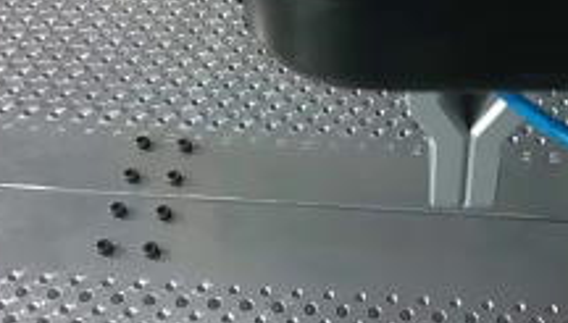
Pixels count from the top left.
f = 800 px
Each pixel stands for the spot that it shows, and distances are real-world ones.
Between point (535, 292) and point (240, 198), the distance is 208 millimeters.
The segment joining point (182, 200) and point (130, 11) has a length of 212 millimeters.
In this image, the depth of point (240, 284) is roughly 514 millimeters.
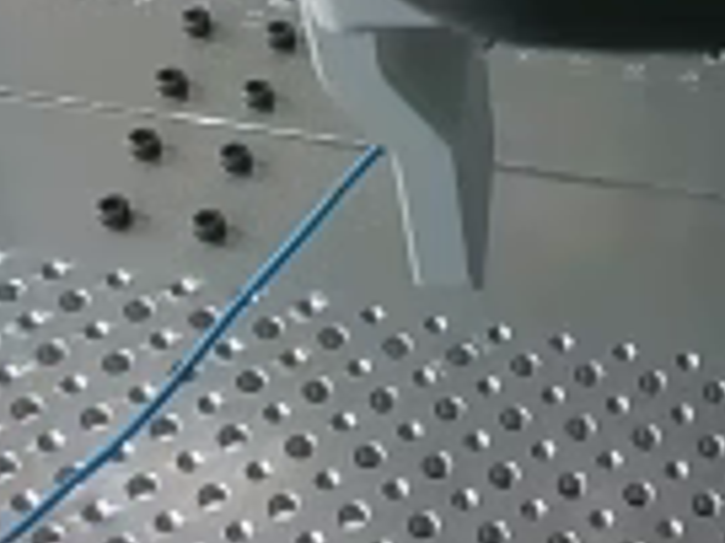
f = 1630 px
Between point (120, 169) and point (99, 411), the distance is 95 millimeters.
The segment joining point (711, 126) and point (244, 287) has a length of 171 millimeters.
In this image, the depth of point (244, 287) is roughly 525 millimeters.
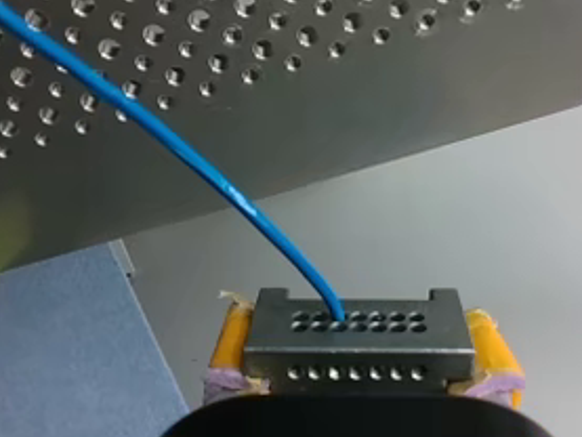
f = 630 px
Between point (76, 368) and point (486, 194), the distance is 425 millimeters.
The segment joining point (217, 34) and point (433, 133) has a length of 113 millimeters.
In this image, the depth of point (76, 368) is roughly 537 millimeters.
